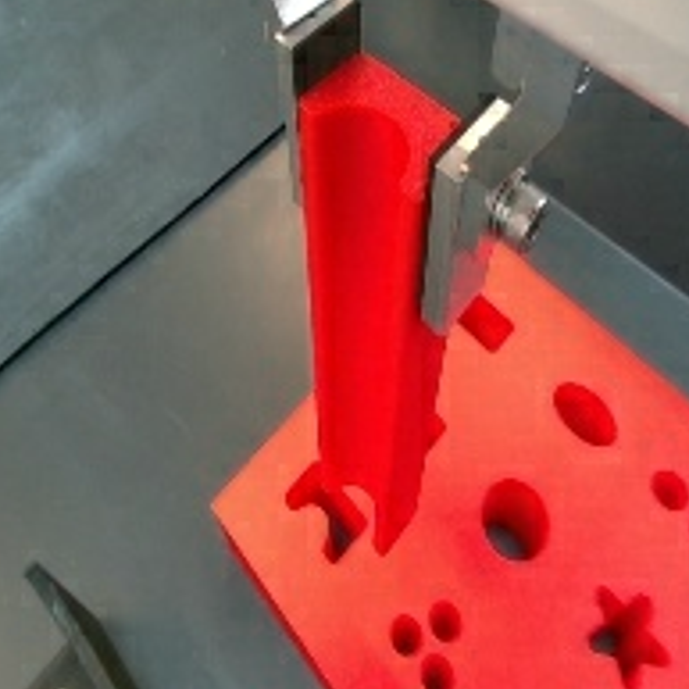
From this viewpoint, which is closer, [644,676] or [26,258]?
[644,676]

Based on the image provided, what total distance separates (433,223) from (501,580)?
20.2 centimetres

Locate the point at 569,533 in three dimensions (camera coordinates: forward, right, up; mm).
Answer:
(286, 117, -74)

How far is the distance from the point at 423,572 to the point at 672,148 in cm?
27.1

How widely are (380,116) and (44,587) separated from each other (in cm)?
24.2

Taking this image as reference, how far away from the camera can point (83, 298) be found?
0.430 m

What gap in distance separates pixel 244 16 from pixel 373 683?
42.2 centimetres

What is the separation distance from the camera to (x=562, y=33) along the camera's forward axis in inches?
3.08

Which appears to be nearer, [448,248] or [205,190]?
[448,248]

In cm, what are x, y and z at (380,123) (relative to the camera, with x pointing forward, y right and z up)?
(12.6, 0.8, 3.8)

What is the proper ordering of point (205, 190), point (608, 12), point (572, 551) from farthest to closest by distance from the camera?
point (205, 190) → point (572, 551) → point (608, 12)

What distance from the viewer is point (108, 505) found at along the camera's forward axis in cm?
35.6

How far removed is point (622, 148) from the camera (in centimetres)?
39.1

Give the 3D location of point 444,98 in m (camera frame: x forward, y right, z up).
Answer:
(0.488, 0.088, 0.162)

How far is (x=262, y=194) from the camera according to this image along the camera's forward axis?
47.3 cm

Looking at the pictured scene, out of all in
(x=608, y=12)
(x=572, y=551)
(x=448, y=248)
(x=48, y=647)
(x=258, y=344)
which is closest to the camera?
(x=608, y=12)

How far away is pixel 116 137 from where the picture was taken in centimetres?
44.1

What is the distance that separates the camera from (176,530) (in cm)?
34.7

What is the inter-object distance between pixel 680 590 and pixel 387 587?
0.477 ft

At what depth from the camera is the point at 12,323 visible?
0.405 metres

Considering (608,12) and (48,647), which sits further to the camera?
(48,647)

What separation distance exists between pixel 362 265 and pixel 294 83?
3.9 cm

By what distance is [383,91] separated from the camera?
0.128 metres
